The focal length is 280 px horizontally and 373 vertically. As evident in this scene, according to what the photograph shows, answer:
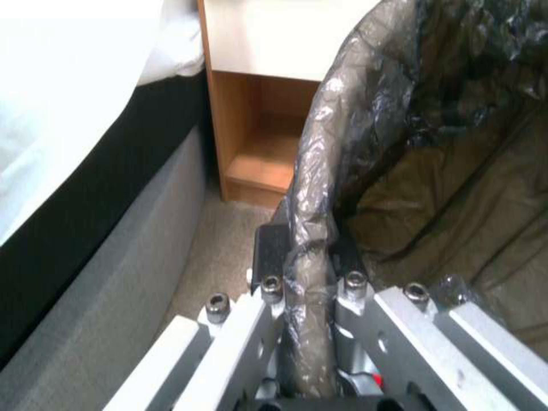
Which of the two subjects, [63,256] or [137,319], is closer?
[63,256]

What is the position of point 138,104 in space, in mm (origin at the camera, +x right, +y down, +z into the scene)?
(-202, -117, 418)

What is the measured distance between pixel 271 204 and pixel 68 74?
54.1cm

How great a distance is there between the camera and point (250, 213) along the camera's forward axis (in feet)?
2.233

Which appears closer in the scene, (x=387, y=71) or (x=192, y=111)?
(x=387, y=71)

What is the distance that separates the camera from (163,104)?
479mm

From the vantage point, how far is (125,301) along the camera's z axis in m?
0.400

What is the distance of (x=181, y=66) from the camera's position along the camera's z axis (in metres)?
0.504

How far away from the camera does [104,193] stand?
1.227 ft

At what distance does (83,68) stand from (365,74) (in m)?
0.220

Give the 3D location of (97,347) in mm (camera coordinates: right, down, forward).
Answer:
(-227, 135, 359)

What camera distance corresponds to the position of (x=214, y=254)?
600 millimetres

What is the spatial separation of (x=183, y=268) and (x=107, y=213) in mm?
199

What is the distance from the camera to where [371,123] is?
5.81 inches

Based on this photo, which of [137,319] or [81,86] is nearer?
[81,86]

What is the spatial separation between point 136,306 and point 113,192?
0.137 meters

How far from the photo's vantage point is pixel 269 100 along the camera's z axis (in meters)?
0.909
